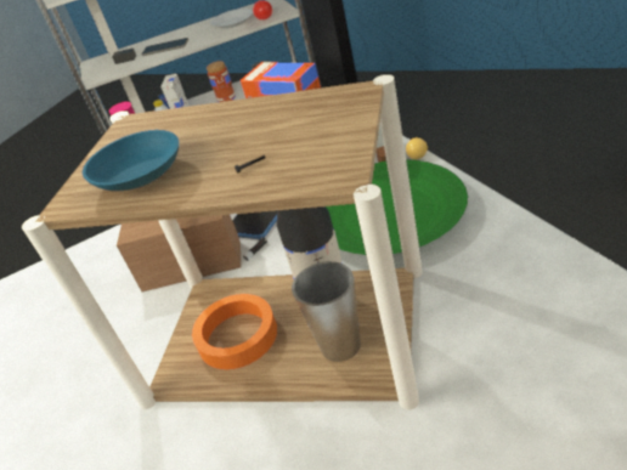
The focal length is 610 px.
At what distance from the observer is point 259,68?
981mm

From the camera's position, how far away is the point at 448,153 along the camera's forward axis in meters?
2.673

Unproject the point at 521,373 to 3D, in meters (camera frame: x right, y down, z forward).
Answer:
(0.215, 0.143, 0.627)

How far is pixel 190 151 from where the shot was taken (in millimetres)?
587

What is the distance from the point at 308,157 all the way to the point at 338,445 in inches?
11.44

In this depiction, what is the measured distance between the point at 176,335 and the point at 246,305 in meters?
0.097

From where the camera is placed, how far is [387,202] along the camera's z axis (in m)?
0.900

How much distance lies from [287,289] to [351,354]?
0.497ft

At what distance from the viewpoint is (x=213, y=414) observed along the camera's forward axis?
67.3 centimetres

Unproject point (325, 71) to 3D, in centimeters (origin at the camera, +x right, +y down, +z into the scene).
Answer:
(4.5, -64.3, 238.6)

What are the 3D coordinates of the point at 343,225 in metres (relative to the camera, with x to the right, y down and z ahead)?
(0.043, -0.014, 0.877)

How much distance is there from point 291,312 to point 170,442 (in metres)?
0.205

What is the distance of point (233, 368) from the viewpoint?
27.74 inches

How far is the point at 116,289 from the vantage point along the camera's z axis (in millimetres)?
886

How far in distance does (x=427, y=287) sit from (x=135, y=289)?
415 mm

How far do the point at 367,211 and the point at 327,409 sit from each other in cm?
27.1

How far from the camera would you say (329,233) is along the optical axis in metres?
0.662

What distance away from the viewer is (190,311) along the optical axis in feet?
2.623
